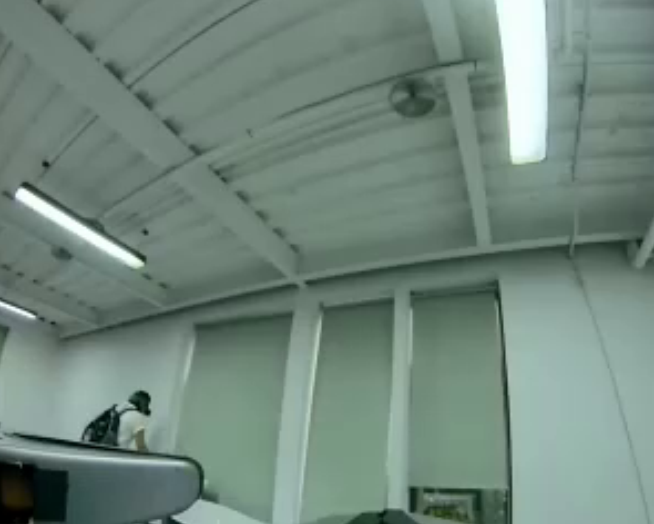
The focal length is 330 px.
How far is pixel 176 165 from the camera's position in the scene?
214.3 centimetres

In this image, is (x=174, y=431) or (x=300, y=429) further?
(x=174, y=431)

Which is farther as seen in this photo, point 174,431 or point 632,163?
point 174,431

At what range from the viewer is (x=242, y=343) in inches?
136.05

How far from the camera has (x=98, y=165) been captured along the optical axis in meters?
2.35

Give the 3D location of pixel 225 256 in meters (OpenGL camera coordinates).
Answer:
(-0.981, 0.072, -3.278)

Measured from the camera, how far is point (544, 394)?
1800mm

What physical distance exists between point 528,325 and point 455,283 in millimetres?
701

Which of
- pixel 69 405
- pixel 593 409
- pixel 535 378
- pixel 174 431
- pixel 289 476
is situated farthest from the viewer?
pixel 69 405

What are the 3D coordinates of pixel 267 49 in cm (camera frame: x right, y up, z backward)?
(-31.4, 106.3, -163.9)

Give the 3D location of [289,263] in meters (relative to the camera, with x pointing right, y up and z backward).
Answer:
(-0.336, -0.005, -3.043)

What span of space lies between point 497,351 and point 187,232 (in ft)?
9.13

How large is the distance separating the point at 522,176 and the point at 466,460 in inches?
77.89

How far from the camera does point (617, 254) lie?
203.4cm

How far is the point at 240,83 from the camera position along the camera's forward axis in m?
1.80

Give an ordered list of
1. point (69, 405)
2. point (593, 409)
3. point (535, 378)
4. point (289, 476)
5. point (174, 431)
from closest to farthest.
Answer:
1. point (593, 409)
2. point (535, 378)
3. point (289, 476)
4. point (174, 431)
5. point (69, 405)

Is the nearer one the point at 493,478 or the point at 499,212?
the point at 493,478

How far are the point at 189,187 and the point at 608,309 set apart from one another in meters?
2.99

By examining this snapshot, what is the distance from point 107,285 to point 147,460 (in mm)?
4762

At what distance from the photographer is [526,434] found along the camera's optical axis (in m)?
1.72

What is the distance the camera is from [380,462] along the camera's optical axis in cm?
211.4

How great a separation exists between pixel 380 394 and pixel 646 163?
251.1cm

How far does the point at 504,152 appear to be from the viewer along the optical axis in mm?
1899
